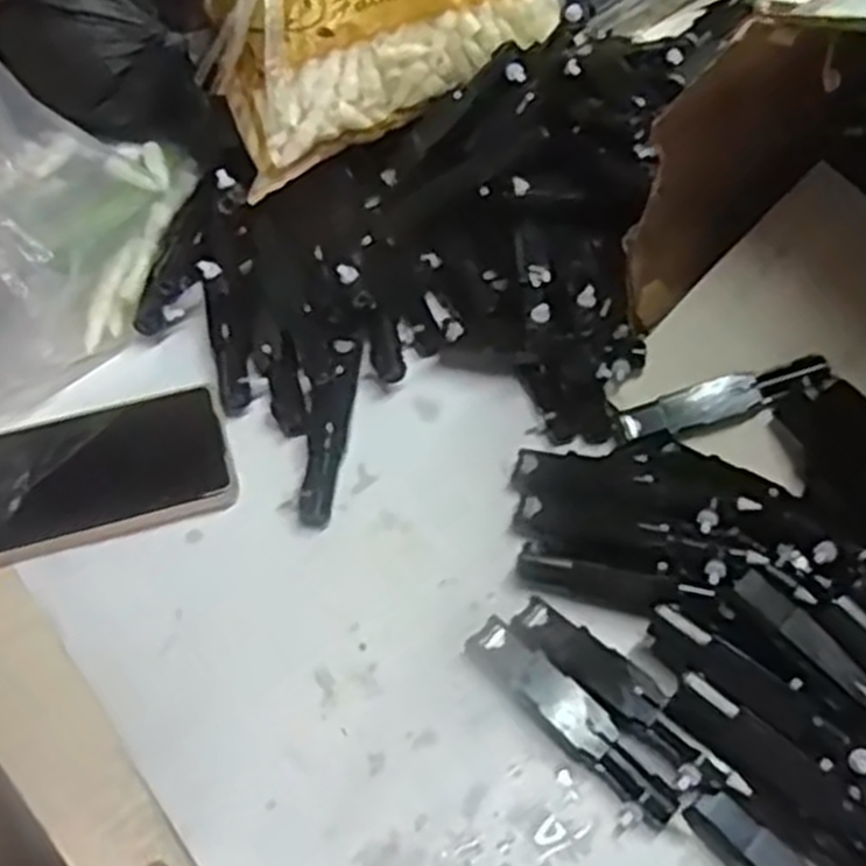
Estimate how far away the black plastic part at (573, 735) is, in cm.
43.7
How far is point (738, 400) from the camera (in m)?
0.511
